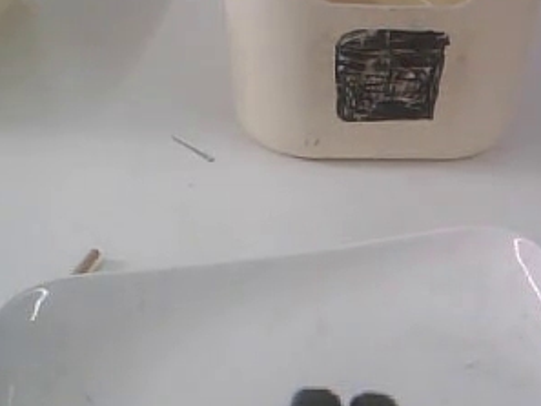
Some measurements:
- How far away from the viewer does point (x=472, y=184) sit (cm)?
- 48.3cm
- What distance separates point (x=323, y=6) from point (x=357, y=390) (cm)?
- 17.0cm
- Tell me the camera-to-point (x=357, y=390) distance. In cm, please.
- 35.3cm
